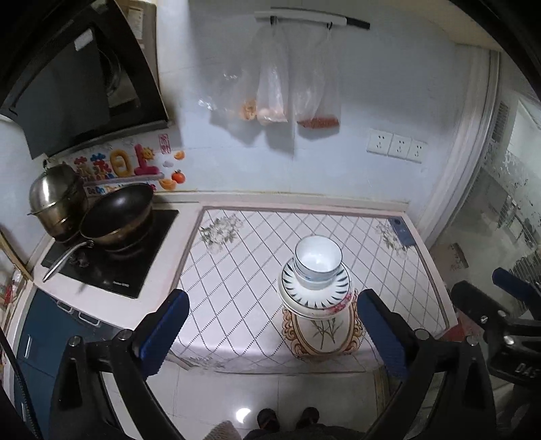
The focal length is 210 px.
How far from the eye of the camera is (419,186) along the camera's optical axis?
732 millimetres

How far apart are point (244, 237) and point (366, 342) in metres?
0.490

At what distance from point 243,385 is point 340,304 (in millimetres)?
878

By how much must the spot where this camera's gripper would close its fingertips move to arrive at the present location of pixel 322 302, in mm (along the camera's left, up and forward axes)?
(-124, -152, 358)

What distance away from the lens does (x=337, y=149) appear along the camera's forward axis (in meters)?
0.663

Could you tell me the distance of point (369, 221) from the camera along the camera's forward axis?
762mm

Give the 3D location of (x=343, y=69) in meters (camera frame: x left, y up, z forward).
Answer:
(-0.210, 0.470, 0.460)

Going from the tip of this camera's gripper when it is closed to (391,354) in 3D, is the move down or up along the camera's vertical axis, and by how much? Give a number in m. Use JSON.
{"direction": "down", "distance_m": 0.020}

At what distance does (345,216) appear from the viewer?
0.775m

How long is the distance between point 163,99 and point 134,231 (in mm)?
446

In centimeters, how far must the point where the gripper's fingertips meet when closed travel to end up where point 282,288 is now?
38.3

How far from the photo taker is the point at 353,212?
0.794 meters

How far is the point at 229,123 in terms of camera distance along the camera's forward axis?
0.609 meters

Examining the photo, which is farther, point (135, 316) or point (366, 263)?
point (366, 263)

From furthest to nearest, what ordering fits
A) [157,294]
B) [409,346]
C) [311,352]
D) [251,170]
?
[251,170]
[157,294]
[311,352]
[409,346]

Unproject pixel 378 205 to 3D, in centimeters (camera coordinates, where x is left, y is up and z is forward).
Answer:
(-45.2, 9.7, 80.4)

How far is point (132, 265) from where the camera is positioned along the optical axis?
0.570 meters

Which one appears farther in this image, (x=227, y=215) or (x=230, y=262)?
(x=227, y=215)

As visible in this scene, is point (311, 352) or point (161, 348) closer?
point (161, 348)

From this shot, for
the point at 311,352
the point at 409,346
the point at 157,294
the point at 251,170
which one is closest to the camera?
the point at 409,346

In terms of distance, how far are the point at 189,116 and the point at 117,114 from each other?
0.262m

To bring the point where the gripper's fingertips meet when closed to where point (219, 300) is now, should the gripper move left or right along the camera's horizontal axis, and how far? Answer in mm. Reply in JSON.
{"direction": "left", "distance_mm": 140}

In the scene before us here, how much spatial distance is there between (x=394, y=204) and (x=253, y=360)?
80.9cm

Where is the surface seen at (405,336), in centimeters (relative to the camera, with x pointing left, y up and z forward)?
(-5.6, -4.6, 6.6)

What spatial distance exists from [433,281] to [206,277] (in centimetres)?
75.3

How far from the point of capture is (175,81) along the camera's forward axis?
0.490 m

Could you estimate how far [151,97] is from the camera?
434 millimetres
